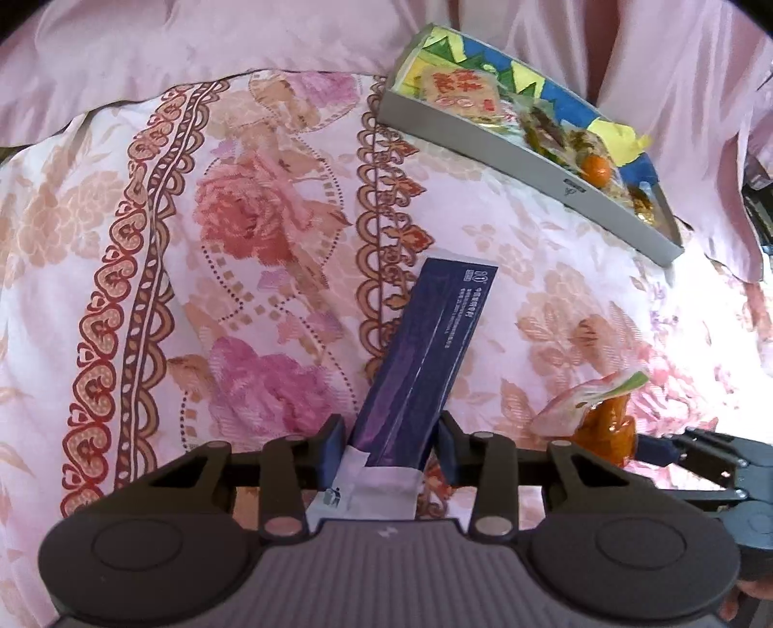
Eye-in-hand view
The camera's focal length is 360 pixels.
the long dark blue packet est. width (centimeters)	3.1
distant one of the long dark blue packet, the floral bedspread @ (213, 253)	floral bedspread
